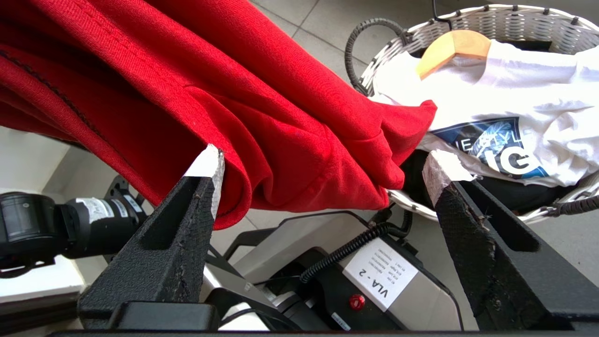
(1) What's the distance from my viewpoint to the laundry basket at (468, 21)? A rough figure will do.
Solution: Approx. 50 cm.
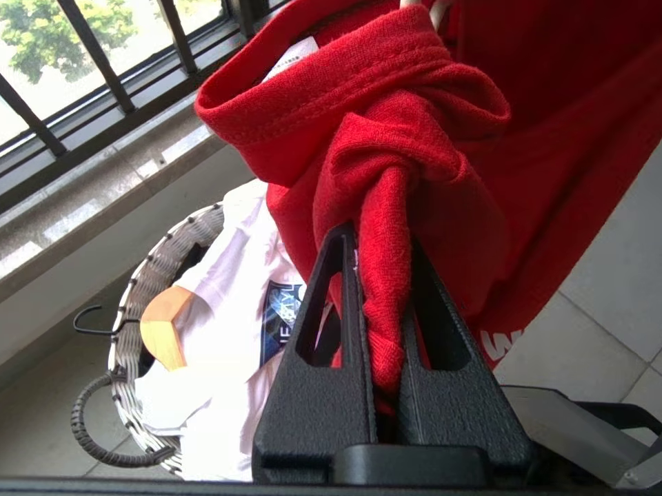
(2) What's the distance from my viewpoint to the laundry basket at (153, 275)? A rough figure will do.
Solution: Approx. 65 cm.
